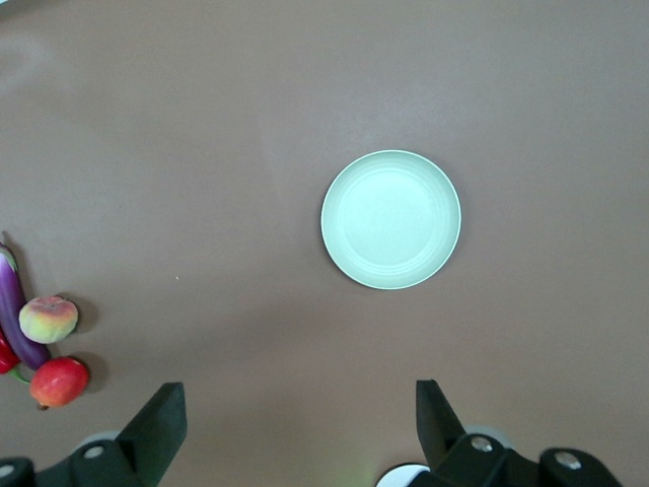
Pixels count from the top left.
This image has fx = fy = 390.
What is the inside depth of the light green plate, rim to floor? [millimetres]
~17 mm.
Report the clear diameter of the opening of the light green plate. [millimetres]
~204 mm.
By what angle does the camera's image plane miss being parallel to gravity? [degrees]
~81 degrees.
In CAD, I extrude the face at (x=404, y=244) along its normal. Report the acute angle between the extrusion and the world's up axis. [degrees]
~3 degrees.
